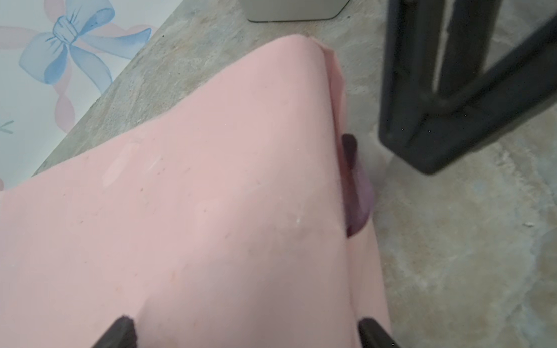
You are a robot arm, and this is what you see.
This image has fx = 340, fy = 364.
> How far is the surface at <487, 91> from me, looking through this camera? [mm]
65 millimetres
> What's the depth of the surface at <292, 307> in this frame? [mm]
79 millimetres
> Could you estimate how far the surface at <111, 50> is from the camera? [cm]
46.1 centimetres
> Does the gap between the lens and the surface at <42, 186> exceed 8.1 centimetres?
yep
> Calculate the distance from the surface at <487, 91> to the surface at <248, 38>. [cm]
28.5 centimetres
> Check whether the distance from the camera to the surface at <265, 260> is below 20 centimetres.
yep
